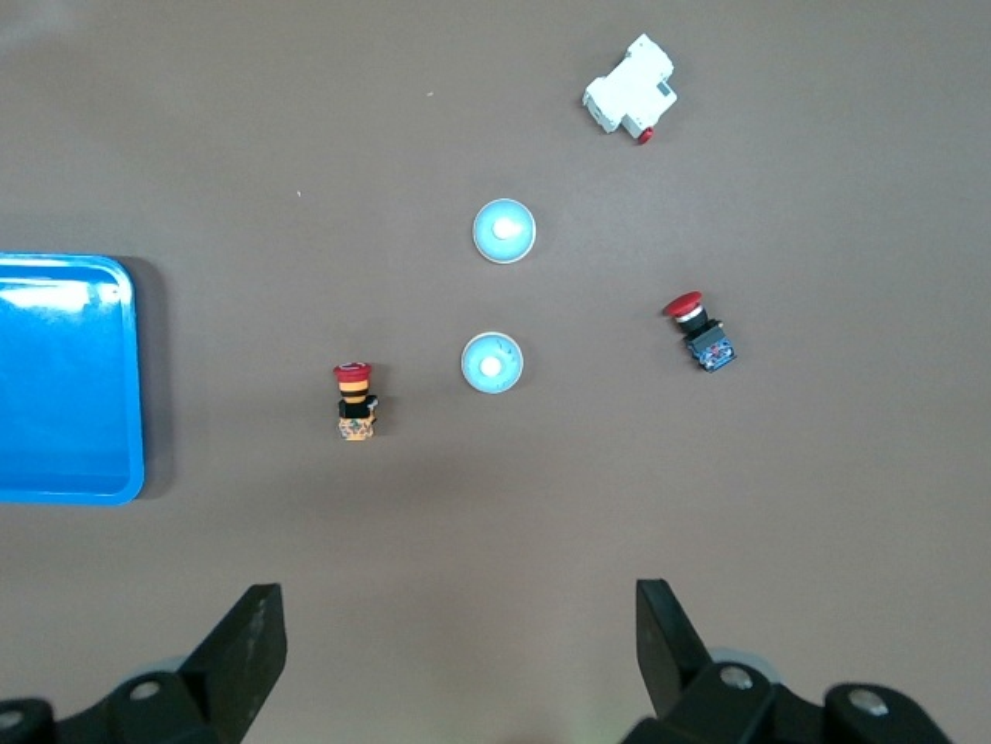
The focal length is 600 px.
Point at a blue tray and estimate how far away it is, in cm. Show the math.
Pixel: (70, 391)
Opposite edges: (72, 256), (72, 502)
Size in pixels = 502 - 256 = 246 px
Actual size ≈ 26.1 cm
Depth = focal length × actual size / size in pixels = 600 × 26.1 / 246 = 63.7 cm
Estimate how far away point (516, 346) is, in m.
0.62
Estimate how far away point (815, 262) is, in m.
0.61
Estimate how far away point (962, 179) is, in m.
0.59
